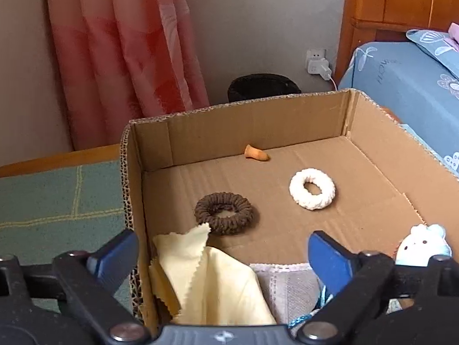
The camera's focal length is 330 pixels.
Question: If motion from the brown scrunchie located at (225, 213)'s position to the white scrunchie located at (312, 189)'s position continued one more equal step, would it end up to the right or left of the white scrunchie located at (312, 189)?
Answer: Right.

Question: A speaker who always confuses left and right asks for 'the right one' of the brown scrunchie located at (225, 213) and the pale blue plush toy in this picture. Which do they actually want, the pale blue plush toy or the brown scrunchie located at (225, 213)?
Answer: The brown scrunchie.

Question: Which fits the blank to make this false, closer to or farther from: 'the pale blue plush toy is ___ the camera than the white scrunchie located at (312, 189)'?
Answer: Farther from.

